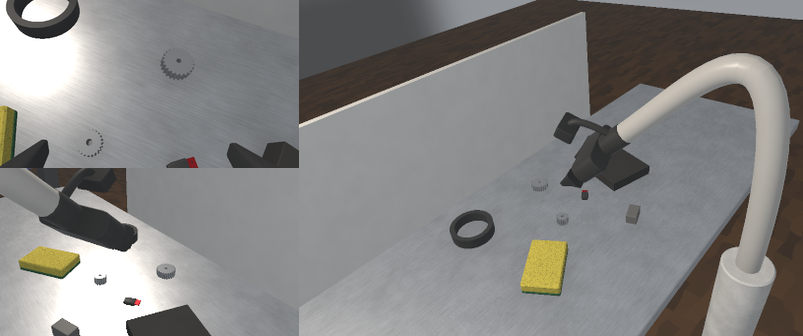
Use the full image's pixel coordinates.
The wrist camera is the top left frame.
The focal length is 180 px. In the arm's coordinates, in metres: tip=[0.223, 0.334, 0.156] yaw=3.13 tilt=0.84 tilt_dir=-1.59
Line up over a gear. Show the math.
Gear: at (86, 140)
Spot straight below the gripper: (127, 153)
Offset right in the picture ~ -0.043 m
Offset up in the picture ~ 0.011 m
Picture right, in the arm's axes = (cos(yaw), sin(yaw)) = (cos(3.13), sin(3.13)) = (-1.000, 0.012)
Picture up, in the arm's axes = (-sin(yaw), cos(yaw)) = (-0.012, -1.000)
Move = offset right * picture right + offset up * picture up = -0.043 * (-1.000, 0.012) + 0.011 * (-0.012, -1.000) = (0.043, -0.012) m
Target = tip + move = (0.223, 0.334) + (0.043, -0.012) = (0.266, 0.322) m
Length of the move = sqrt(0.043**2 + (-0.012)**2) = 0.045 m
Lined up before moving (within 0.02 m)? 0.045 >= 0.02, so no
